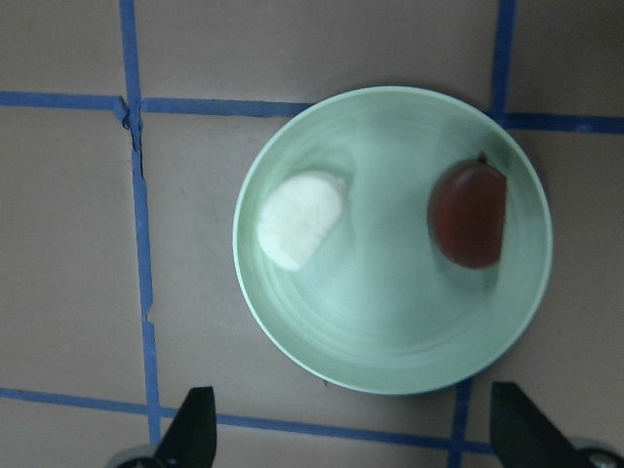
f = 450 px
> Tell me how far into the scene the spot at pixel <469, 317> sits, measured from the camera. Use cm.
It's 31.4 cm away.
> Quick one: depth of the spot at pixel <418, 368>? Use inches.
Maybe 12.5 in.
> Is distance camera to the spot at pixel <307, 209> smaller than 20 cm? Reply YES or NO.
NO
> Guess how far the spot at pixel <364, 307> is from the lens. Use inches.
Approximately 12.7 in.
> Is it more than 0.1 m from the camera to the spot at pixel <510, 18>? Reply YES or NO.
YES
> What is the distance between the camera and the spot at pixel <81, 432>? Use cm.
38.3 cm.
